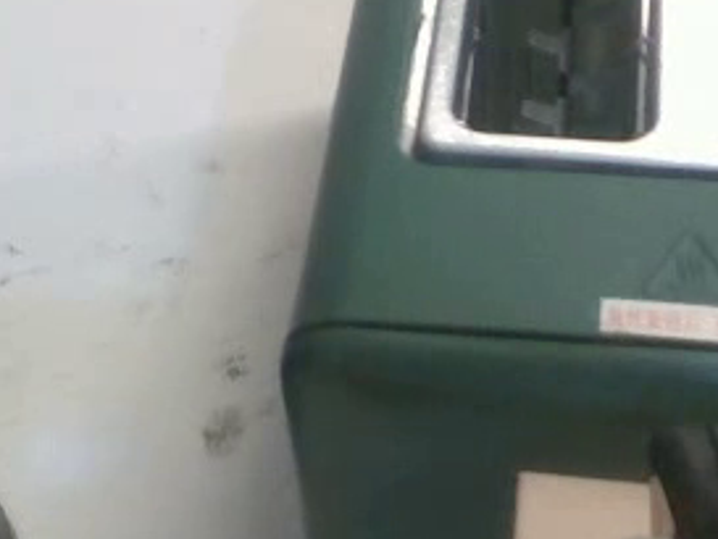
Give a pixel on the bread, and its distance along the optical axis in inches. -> I'd need a view that shows the bread, and this one doesn't.
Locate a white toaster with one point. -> I can't tell, because I don't see any white toaster.
what depth is the dark green two-slot toaster @ (695, 261) at
Answer in inches. Round it. Answer in a sentence. -> Looking through the camera, the dark green two-slot toaster @ (695, 261) is about 10 in away.
Can you see a tan lever? -> yes
